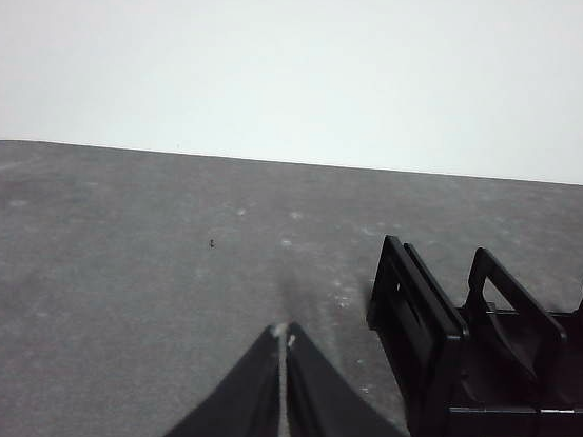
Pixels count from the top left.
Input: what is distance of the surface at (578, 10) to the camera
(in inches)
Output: 25.8in
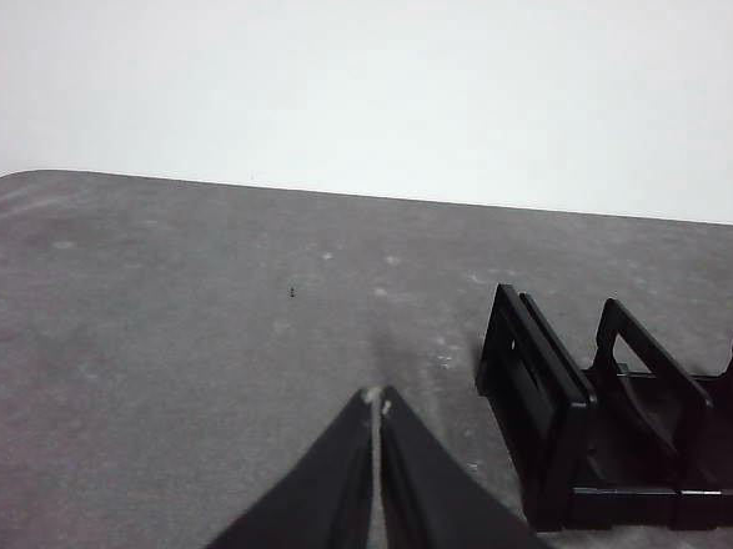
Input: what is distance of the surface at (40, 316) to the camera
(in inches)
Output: 16.3in
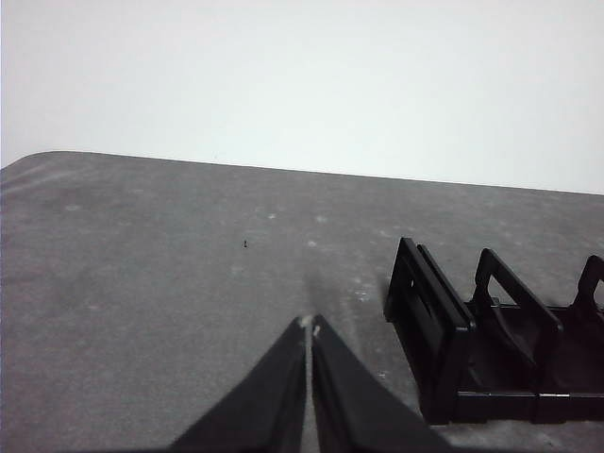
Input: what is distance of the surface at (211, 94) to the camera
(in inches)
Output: 26.4in
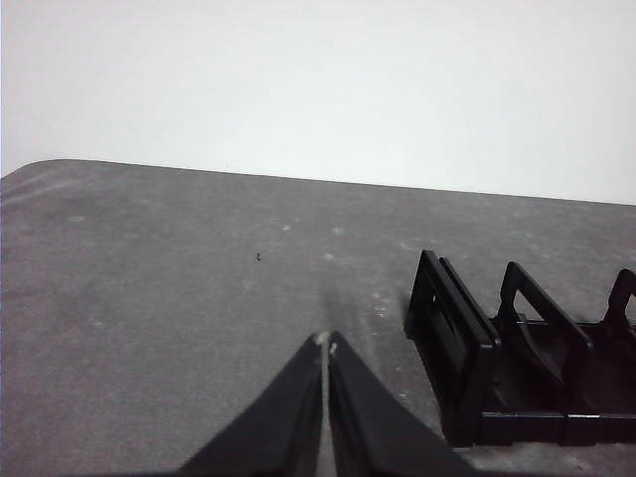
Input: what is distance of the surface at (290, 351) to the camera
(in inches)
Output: 13.6in
